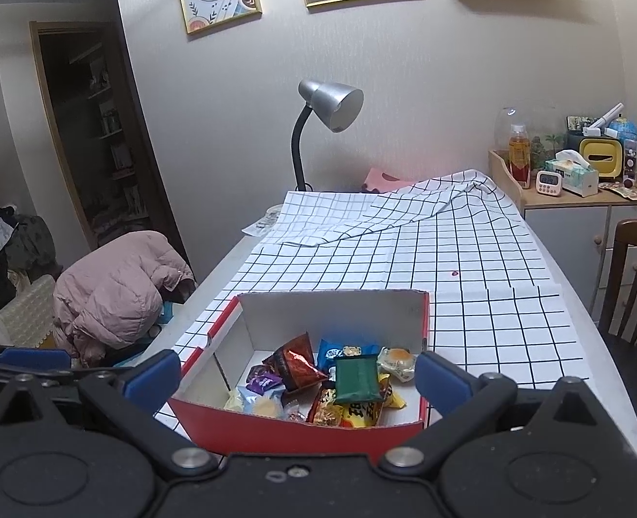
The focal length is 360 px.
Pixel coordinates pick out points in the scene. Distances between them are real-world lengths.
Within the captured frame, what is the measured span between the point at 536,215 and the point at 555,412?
934 millimetres

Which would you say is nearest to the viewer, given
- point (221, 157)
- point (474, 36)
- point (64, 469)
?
point (64, 469)

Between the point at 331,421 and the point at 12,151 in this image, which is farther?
the point at 12,151

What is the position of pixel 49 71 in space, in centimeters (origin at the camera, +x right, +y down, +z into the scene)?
(-236.7, -170.9, 225.1)

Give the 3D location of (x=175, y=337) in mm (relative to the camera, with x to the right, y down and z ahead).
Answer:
(-272, 149, 643)

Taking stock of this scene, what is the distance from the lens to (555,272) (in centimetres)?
59.1

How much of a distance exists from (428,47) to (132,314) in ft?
4.149

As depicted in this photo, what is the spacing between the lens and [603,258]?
828mm

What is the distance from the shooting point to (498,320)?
1.707 ft

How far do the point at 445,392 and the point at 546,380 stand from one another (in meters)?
0.404

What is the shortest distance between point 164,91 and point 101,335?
0.924 metres

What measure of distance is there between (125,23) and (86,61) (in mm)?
2215

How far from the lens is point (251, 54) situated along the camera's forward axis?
43.07 inches

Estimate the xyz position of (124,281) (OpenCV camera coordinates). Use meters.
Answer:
(-0.639, 0.072, 1.079)

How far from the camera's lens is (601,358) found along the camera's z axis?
0.385m

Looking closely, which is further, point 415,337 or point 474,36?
point 474,36

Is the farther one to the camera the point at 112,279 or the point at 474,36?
the point at 112,279

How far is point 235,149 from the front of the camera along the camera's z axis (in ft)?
4.152

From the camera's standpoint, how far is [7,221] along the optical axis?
1.524 m

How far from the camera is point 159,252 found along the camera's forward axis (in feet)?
4.055

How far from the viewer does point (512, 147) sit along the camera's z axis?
90.3cm

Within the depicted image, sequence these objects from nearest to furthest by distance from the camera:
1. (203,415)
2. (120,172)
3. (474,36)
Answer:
1. (203,415)
2. (474,36)
3. (120,172)

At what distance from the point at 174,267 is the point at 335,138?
2.394ft
